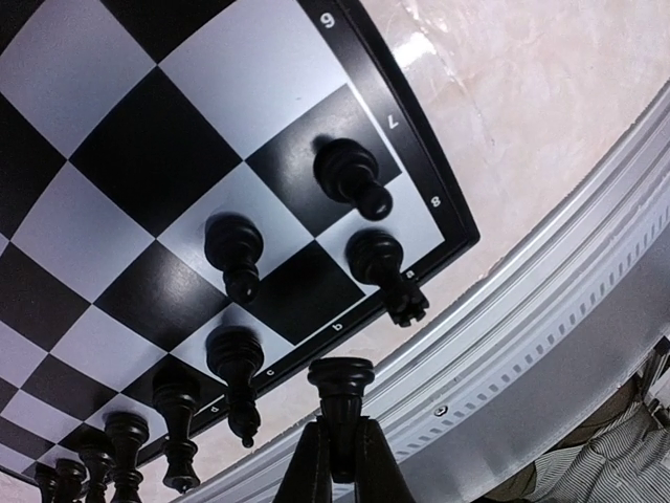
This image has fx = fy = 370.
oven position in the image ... Not found
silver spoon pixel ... Silver spoon not found
range to the board at [125, 157] ... 7.6 centimeters
est. distance pixel [379, 52] to pixel [112, 213] ... 7.8 centimeters
